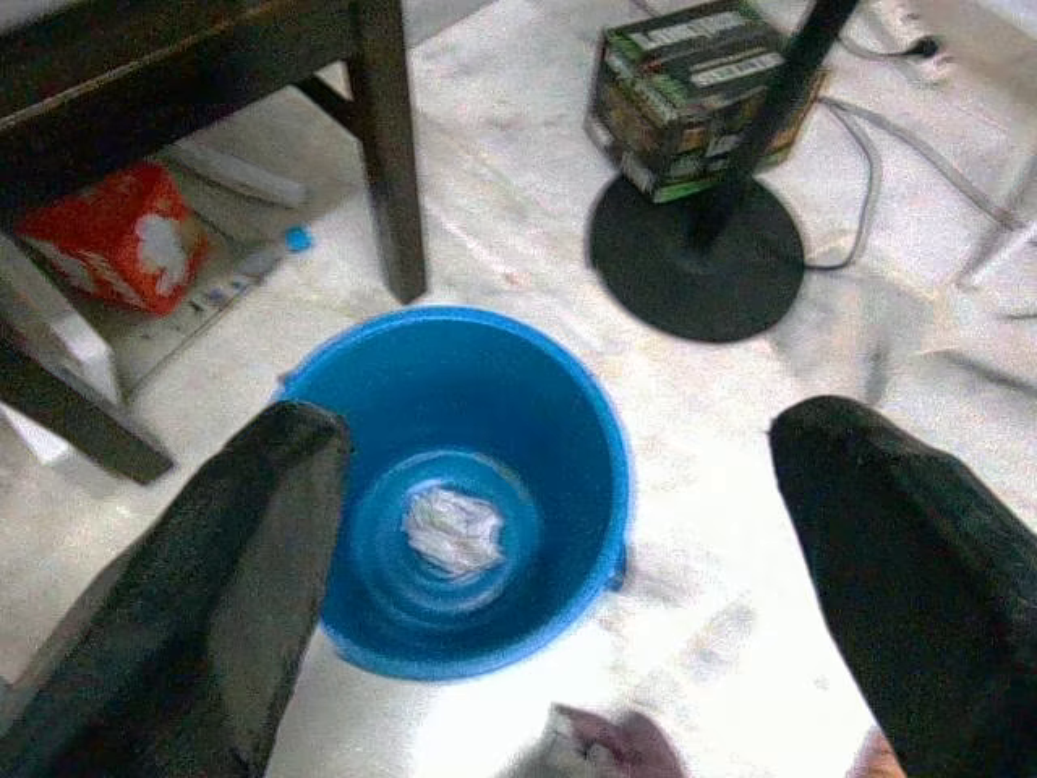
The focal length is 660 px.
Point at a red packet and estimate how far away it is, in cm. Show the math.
Position in the image: (112, 234)
Endpoints: (69, 279), (190, 212)
Size in the image = sqrt((190 - 69)^2 + (279 - 212)^2) = 138 px
True size: about 14.6 cm
Distance from the camera = focal length * true size / size in the image = 660 * 14.6 / 138 = 69.8 cm
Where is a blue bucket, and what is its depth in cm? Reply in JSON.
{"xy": [460, 487], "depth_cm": 72.1}
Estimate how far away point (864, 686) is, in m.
0.081
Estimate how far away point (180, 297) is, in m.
0.779
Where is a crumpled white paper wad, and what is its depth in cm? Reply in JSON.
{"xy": [454, 530], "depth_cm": 68.1}
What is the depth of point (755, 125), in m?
0.685
